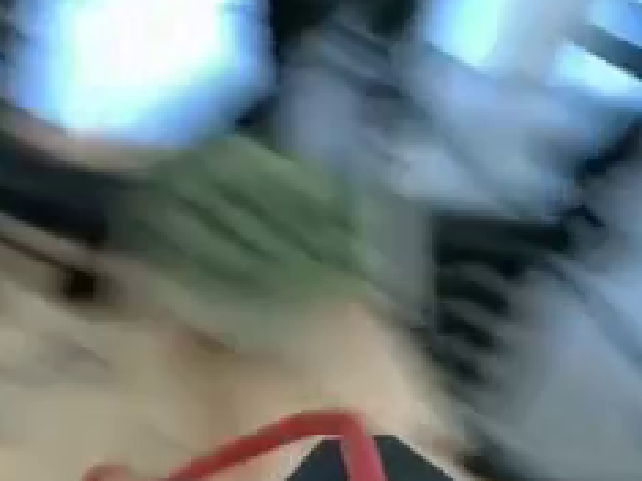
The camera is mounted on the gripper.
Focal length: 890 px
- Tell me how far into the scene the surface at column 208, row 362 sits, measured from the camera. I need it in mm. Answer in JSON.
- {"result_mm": 613}
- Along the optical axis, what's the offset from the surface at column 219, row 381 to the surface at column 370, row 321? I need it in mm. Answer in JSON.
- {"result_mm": 127}
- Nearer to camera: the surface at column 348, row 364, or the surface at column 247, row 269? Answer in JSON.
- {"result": "surface at column 247, row 269"}
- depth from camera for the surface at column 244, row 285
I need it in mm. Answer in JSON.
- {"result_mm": 553}
